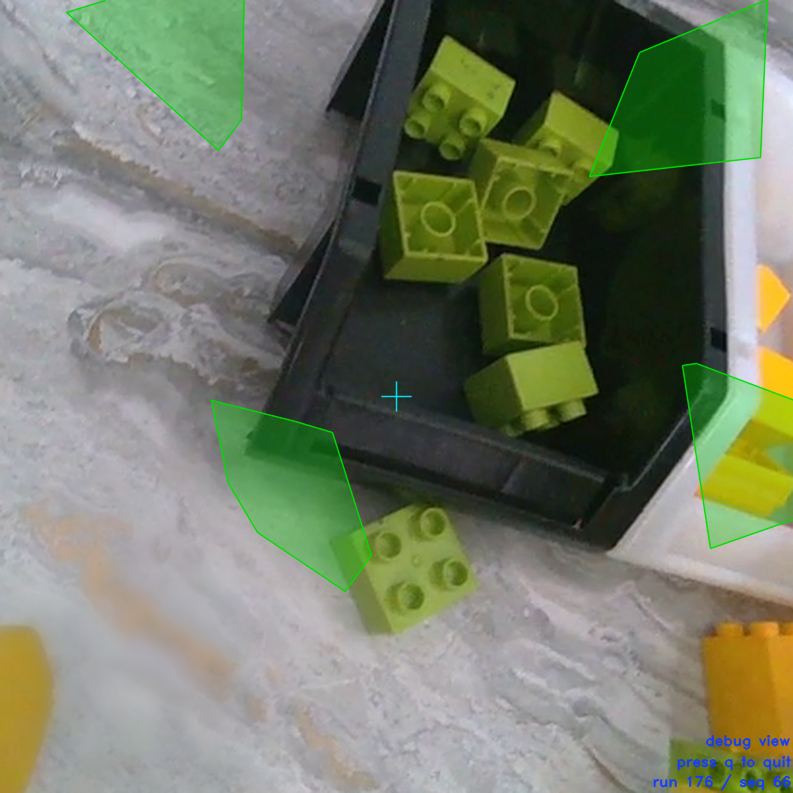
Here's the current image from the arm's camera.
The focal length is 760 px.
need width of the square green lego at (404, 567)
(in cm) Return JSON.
{"value_cm": 3.5}

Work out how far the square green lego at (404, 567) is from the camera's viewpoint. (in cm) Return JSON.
{"value_cm": 22.3}

